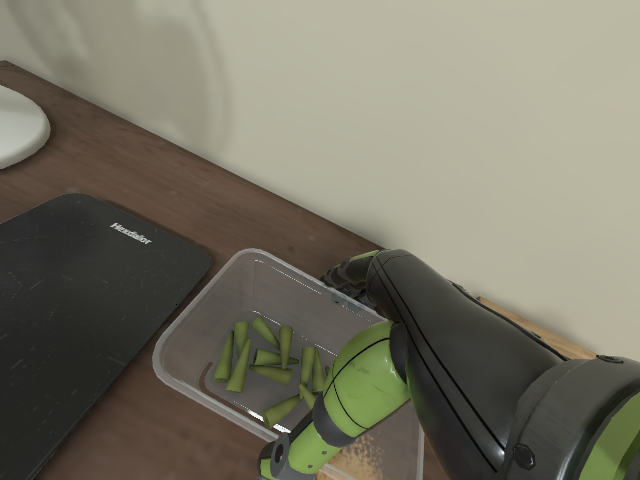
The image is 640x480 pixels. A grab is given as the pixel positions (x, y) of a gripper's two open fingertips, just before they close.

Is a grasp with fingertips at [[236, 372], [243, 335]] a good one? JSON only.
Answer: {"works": false, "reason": "too_narrow"}

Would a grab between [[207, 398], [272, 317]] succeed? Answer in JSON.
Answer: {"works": true}

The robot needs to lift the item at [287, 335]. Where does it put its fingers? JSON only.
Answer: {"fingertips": [[241, 410], [262, 311]]}

